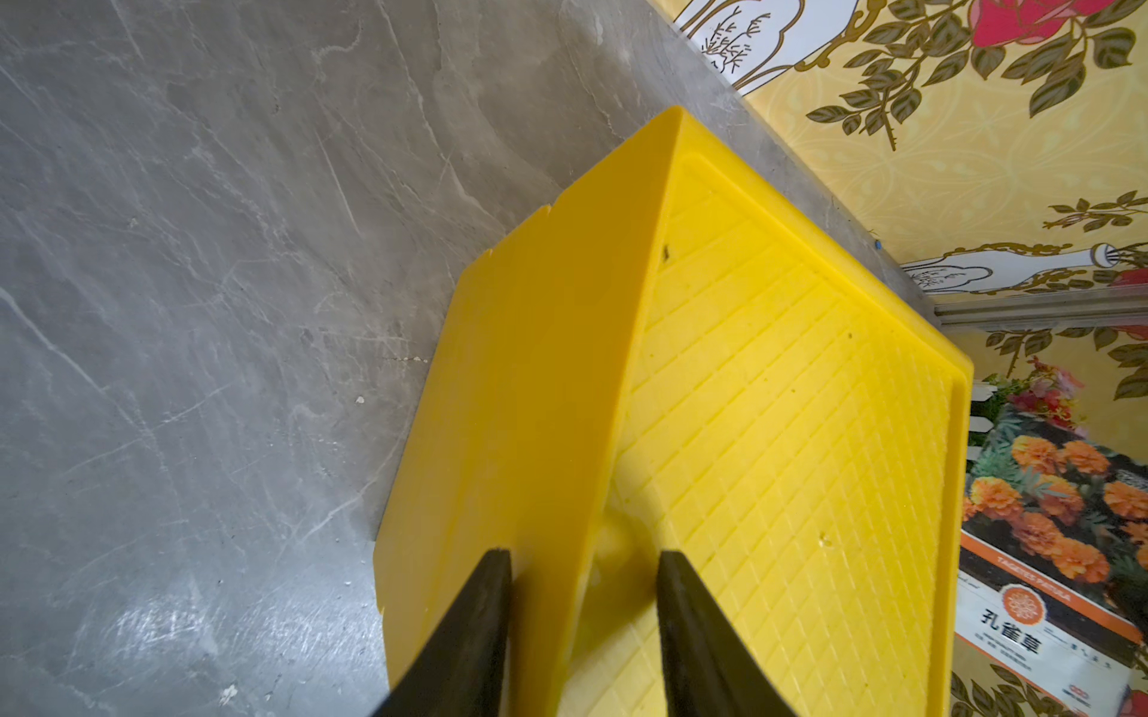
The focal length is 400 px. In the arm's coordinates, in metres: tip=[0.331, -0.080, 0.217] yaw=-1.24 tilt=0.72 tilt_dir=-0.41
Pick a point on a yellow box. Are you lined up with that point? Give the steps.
Yellow box: at (687, 386)
Going straight down, the gripper lands at: (577, 575)
Offset right in the image ≈ 0.026 m
Offset up in the image ≈ 0.042 m
Image right, in the arm's axes = (cos(yaw), sin(yaw)) = (cos(-1.24), sin(-1.24)) = (0.325, -0.946)
Image up, in the arm's axes = (-sin(yaw), cos(yaw)) = (0.946, 0.325)
Move = offset right × image right + offset up × image up = 0.026 × (0.325, -0.946) + 0.042 × (0.946, 0.325) = (0.048, -0.011) m
Goal = tip + move = (0.331, -0.080) + (0.048, -0.011) = (0.379, -0.091) m
Distance to move = √(0.048² + (-0.011)²) = 0.049 m
Lined up (within 0.02 m)? 0.049 ≥ 0.02, so no
